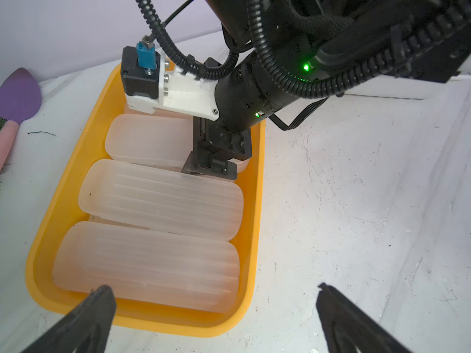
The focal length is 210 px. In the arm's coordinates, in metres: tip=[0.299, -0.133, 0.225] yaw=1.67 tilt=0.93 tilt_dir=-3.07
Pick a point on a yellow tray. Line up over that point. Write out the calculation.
Yellow tray: pixel (139, 315)
Going straight down, the gripper lands at: (215, 293)
Offset right in the picture: about -0.078 m
Offset up in the picture: about -0.018 m
Picture right, in the arm's axes = (cos(yaw), sin(yaw)) = (cos(1.67), sin(1.67)) = (-0.099, 0.995)
Picture up, in the arm's axes = (-sin(yaw), cos(yaw)) = (-0.995, -0.099)
Move = offset right * picture right + offset up * picture up = -0.078 * (-0.099, 0.995) + (-0.018) * (-0.995, -0.099) = (0.026, -0.076) m
Goal = tip + move = (0.299, -0.133) + (0.026, -0.076) = (0.325, -0.209) m
Distance to move = sqrt(0.026^2 + (-0.076)^2) = 0.080 m
Lined up before the move (within 0.02 m)? 0.080 >= 0.02, so no
